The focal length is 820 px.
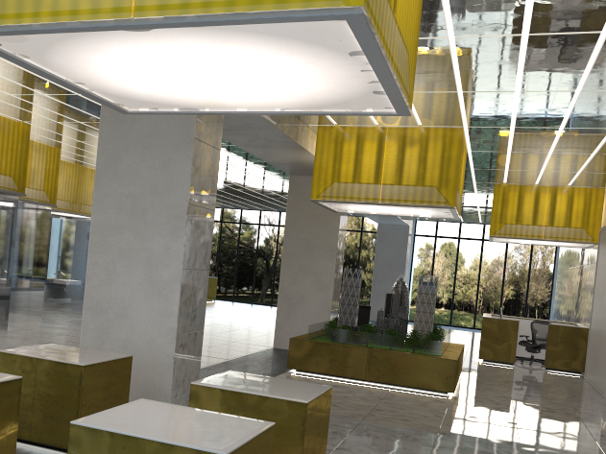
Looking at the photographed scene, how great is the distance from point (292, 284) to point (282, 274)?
0.44 m

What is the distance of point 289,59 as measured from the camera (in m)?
6.67

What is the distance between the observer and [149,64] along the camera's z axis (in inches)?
275

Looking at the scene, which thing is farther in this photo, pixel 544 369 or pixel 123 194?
pixel 544 369

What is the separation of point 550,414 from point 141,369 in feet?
32.7

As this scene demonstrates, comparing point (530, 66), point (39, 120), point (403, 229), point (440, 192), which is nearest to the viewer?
point (530, 66)

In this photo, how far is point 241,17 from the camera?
5554 millimetres

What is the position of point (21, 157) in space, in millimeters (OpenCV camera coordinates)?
(-7610, -1995, 21896)

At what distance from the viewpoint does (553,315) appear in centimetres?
4716

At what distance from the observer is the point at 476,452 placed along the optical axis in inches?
536

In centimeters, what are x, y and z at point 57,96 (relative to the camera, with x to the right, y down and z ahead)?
(-535, -298, 1789)

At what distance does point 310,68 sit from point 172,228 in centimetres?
607

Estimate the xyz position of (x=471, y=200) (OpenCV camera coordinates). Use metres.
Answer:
(6.42, -1.03, 36.65)

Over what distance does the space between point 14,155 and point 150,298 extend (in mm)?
10925

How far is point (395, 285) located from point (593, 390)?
5786mm

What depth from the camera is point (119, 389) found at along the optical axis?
10.6m

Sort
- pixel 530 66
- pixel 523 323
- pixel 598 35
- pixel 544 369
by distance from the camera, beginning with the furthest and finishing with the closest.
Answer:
1. pixel 523 323
2. pixel 544 369
3. pixel 530 66
4. pixel 598 35

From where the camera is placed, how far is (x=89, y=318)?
12735mm

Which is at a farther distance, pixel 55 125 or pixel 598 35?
pixel 55 125

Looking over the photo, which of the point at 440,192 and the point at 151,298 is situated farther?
the point at 440,192

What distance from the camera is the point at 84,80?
7669 millimetres

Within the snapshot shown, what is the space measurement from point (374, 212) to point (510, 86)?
769cm

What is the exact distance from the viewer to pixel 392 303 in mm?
23599
